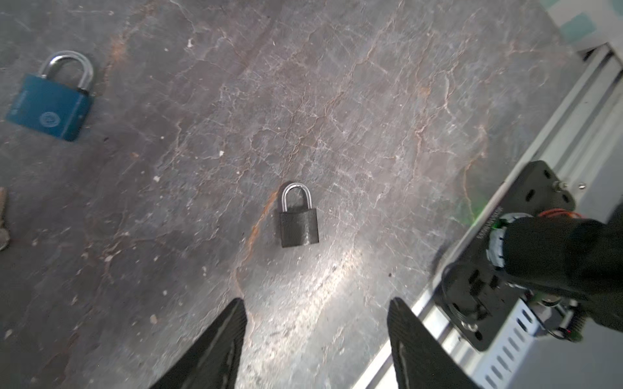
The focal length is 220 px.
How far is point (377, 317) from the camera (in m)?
0.20
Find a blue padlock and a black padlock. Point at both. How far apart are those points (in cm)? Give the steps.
Blue padlock: pixel (63, 106), depth ≈ 15.5 cm
Black padlock: pixel (299, 222), depth ≈ 18.3 cm
Gap in the image plane ≈ 18.6 cm
Depth gap = 18.3 - 15.5 = 2.8 cm
Total distance = √(gap in the image plane² + depth gap²) = √(18.6² + 2.8²) = 18.8 cm
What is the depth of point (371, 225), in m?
0.21
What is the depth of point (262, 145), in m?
0.20
